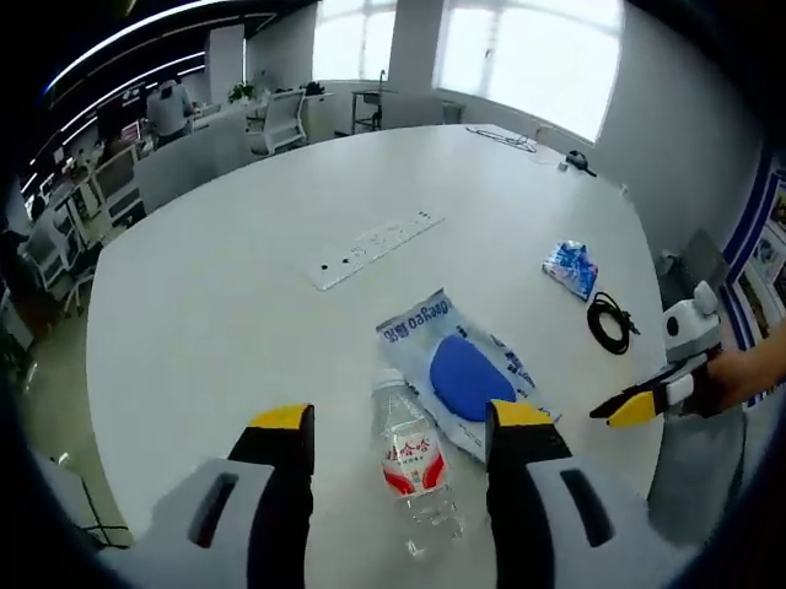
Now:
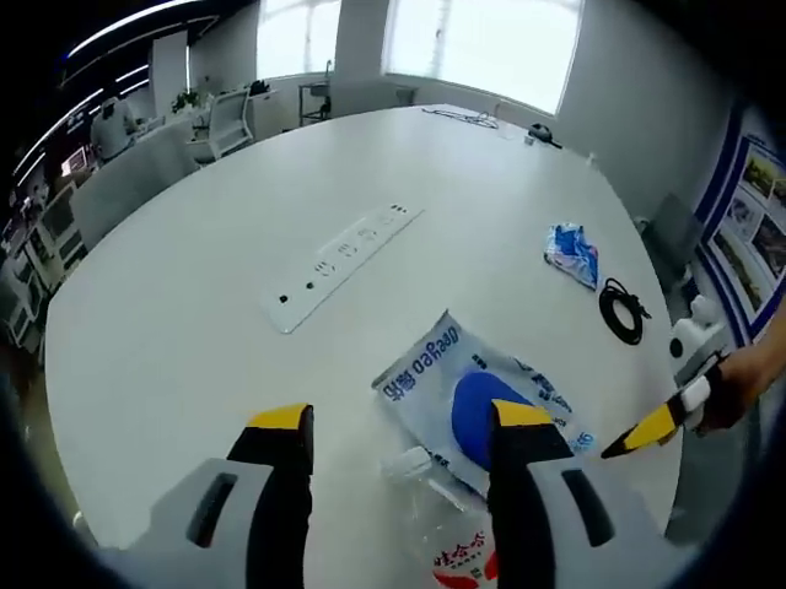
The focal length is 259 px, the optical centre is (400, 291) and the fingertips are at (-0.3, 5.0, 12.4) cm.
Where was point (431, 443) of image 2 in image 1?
[411, 377]
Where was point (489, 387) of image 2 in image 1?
[465, 350]
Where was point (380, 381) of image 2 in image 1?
[382, 326]
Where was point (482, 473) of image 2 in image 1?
[449, 415]
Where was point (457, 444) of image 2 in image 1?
[431, 384]
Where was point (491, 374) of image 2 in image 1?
[471, 343]
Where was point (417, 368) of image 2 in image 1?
[411, 324]
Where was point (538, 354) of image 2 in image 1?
[517, 339]
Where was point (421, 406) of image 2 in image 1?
[409, 351]
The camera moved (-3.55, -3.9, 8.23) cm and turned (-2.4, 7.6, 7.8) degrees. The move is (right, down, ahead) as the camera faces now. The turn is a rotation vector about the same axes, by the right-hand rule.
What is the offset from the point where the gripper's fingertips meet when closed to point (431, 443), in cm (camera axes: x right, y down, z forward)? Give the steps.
In image 1: (411, 377)
Lens distortion: too large to triangulate
Estimated depth ≈ 17.1 cm
Right of the camera ≈ 2.4 cm
Down from the camera ≈ 11.5 cm
Offset = (right, down, depth) − fingertips = (2.4, 11.5, 17.1) − (-0.3, 5.0, 12.4) = (2.7, 6.5, 4.7) cm
Would the fingertips close on that exact spot? no
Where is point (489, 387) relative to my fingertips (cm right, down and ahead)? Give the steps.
In image 1: (465, 350)
Lens distortion: too large to triangulate
Estimated depth ≈ 21.0 cm
Right of the camera ≈ 7.9 cm
Down from the camera ≈ 8.5 cm
Offset = (right, down, depth) − fingertips = (7.9, 8.5, 21.0) − (-0.3, 5.0, 12.4) = (8.2, 3.5, 8.6) cm
Would the fingertips close on that exact spot? no
